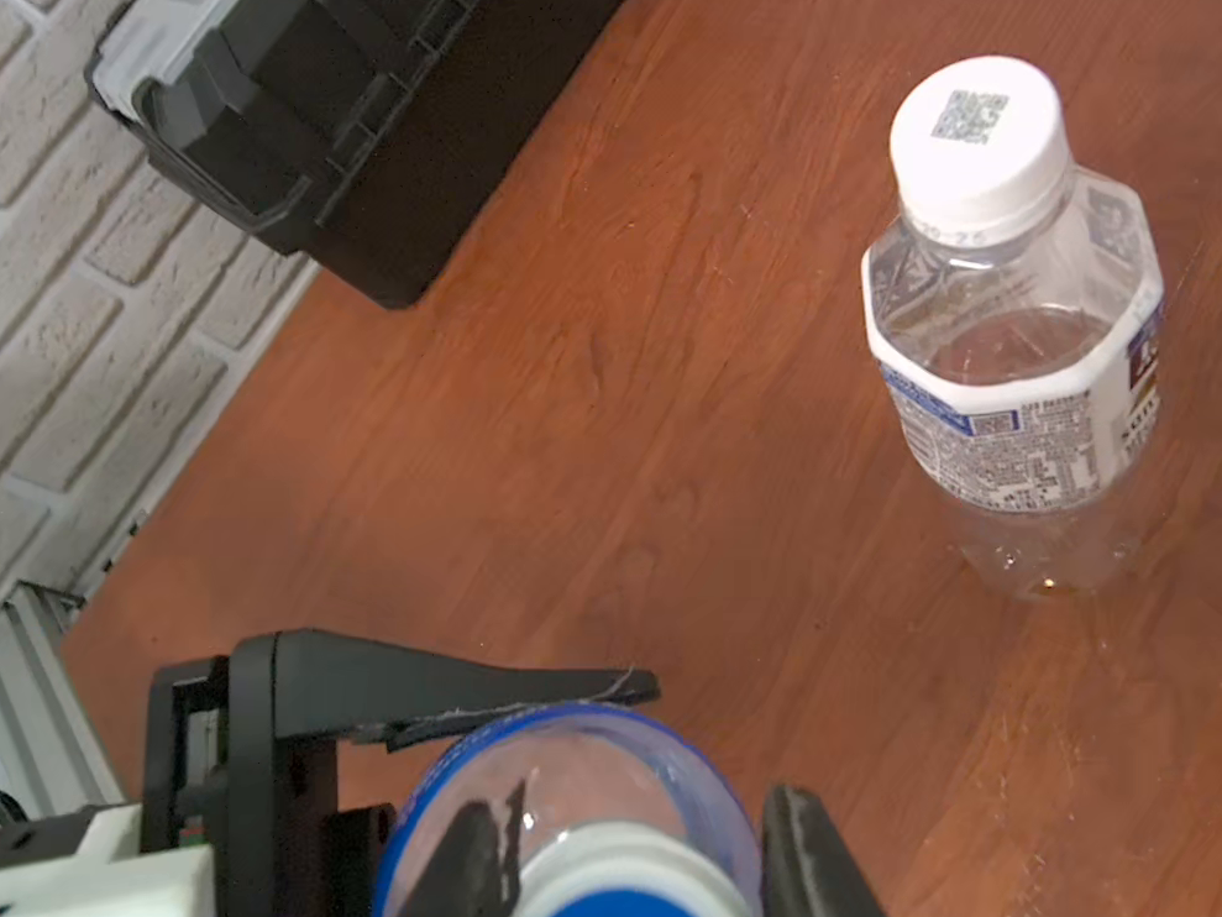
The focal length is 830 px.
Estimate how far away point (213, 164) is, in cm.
43.1
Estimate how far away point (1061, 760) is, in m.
0.284
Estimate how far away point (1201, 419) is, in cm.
31.1
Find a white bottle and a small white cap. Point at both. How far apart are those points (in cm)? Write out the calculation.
White bottle: pixel (1017, 268), depth ≈ 16.5 cm
Small white cap: pixel (975, 134), depth ≈ 15.0 cm
Difference across the image ≈ 2.5 cm
Depth difference = 16.5 - 15.0 = 1.5 cm
Straight-line distance = √(difference across the image² + depth difference²) = √(2.5² + 1.5²) = 2.9 cm
